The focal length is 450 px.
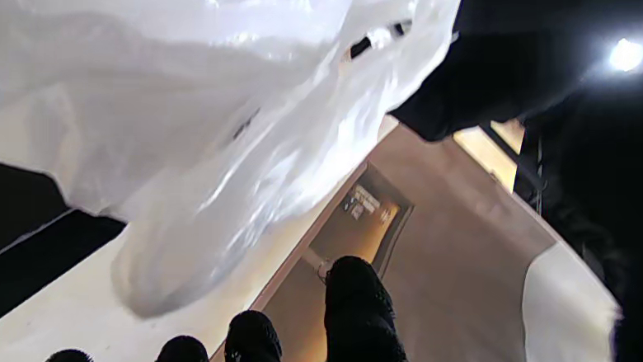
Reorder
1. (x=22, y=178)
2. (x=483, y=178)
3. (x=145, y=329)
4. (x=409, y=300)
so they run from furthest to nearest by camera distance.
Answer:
1. (x=483, y=178)
2. (x=409, y=300)
3. (x=145, y=329)
4. (x=22, y=178)

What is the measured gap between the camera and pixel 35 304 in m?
0.47

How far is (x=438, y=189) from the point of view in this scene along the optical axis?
109.2 cm

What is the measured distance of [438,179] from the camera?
3.657ft

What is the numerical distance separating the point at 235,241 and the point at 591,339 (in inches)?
44.89

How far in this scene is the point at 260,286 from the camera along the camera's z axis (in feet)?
2.11

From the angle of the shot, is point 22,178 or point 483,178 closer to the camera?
point 22,178

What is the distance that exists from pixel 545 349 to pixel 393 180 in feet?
1.44

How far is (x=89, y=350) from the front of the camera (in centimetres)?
46.8

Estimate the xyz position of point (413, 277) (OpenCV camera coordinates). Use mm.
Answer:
(165, 176, 845)

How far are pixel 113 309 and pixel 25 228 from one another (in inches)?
15.30

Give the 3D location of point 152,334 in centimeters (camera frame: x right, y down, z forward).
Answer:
(-19.8, 18.0, 51.4)

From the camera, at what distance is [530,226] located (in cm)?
120.5

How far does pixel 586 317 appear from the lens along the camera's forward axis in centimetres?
107.3

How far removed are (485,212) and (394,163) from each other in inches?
10.42

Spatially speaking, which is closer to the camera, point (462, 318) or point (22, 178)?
point (22, 178)

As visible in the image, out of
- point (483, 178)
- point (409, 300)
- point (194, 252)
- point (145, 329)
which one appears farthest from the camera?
point (483, 178)

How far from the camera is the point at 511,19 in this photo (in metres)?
0.19

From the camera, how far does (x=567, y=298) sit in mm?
1084

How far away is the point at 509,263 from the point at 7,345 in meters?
0.96

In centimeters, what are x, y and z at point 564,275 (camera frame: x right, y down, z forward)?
(57.9, 22.7, 114.0)

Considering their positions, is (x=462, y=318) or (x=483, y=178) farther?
(x=483, y=178)

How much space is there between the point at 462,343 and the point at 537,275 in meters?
0.38
